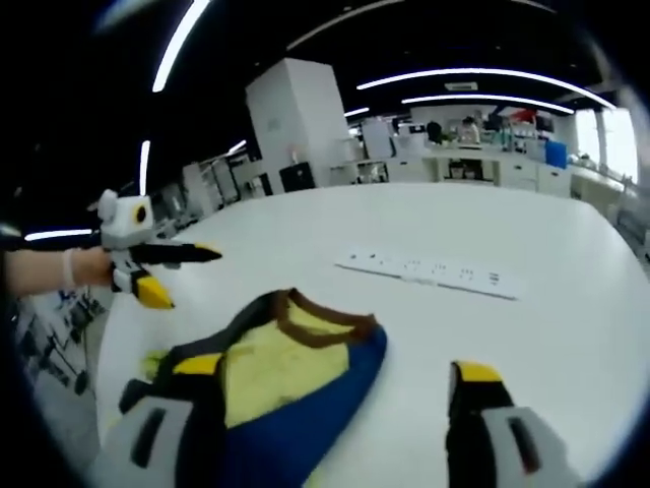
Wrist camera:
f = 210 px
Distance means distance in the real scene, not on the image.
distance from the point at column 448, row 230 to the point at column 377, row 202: 0.288 m
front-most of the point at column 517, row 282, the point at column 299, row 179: the point at column 517, row 282
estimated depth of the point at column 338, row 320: 0.242 m
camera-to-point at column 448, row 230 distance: 0.381 m
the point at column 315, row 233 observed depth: 0.512 m
